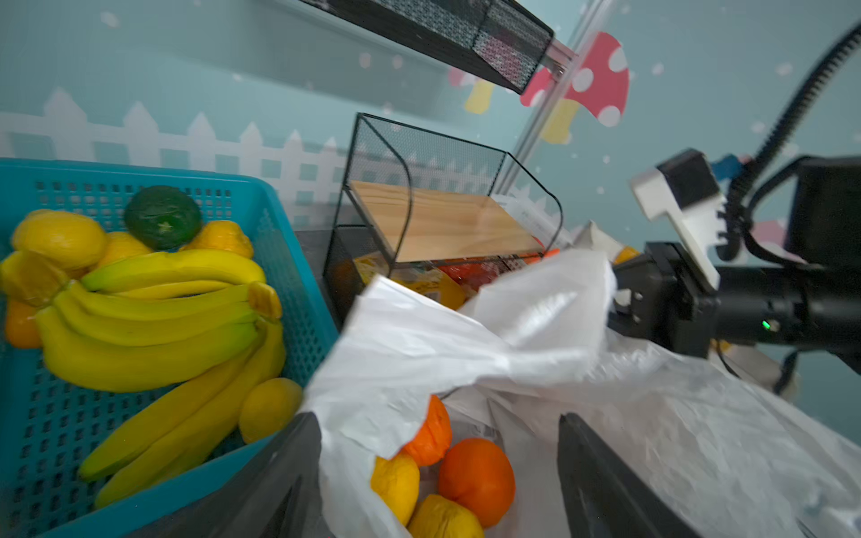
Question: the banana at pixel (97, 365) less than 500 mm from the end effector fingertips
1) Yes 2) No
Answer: 1

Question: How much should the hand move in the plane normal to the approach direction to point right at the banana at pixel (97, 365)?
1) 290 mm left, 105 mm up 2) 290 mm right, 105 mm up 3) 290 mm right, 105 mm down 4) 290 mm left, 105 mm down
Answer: 4

